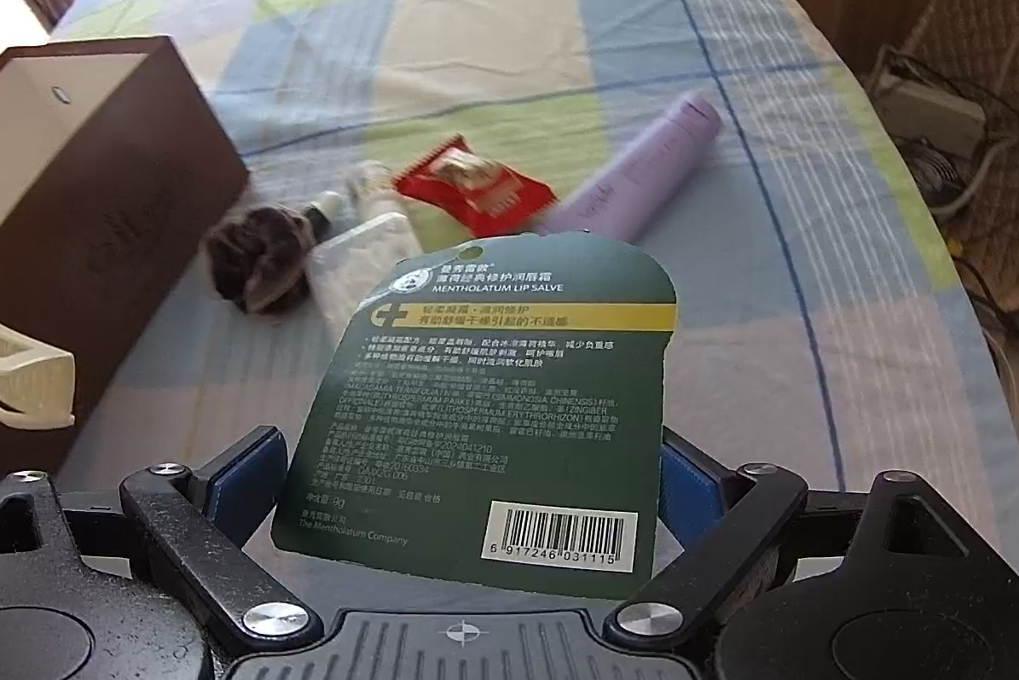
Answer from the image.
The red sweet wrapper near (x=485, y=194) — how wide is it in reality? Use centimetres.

3.7 cm

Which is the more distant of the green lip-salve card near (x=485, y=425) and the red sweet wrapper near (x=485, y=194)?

The red sweet wrapper, by depth.

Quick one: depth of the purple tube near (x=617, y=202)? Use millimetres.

304 mm.

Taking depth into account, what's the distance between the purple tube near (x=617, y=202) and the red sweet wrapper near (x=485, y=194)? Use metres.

I'd say 0.065 m.

